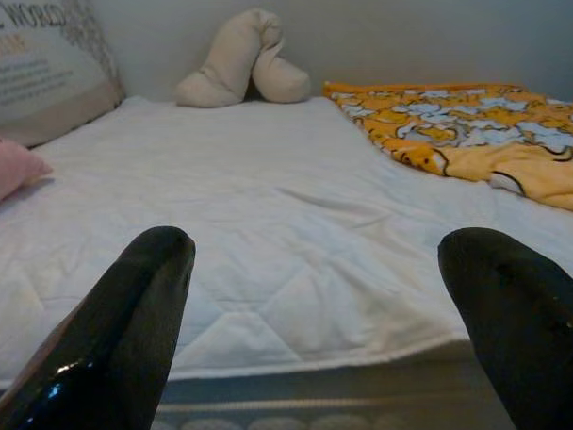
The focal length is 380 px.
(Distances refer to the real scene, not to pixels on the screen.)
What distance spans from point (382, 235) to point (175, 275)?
1.399ft

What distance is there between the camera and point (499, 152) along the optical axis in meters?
0.681

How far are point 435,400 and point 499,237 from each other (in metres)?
0.353

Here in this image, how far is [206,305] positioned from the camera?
406mm

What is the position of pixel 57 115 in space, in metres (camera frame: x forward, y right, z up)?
(0.963, -0.579, 0.251)

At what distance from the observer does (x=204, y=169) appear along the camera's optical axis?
2.423 ft

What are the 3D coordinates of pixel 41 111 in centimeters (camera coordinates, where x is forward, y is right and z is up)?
(91.2, -58.4, 24.7)

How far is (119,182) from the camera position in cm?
67.9

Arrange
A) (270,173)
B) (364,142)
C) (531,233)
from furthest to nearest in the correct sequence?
(364,142), (270,173), (531,233)

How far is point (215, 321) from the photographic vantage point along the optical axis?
0.393m

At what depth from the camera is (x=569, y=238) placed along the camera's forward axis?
481mm

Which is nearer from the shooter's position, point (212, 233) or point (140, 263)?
point (140, 263)

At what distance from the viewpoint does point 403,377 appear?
369mm

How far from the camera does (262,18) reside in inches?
49.43

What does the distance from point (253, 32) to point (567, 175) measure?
1.024 m

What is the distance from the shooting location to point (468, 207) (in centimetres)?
55.6

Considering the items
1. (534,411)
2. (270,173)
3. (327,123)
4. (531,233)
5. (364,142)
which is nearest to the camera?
(534,411)

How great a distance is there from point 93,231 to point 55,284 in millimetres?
106

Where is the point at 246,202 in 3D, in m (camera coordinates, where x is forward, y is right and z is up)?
(0.595, -0.062, 0.020)

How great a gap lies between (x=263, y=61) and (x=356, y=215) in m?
0.935

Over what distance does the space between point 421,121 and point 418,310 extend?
0.773 metres

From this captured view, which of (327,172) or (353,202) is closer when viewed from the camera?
(353,202)
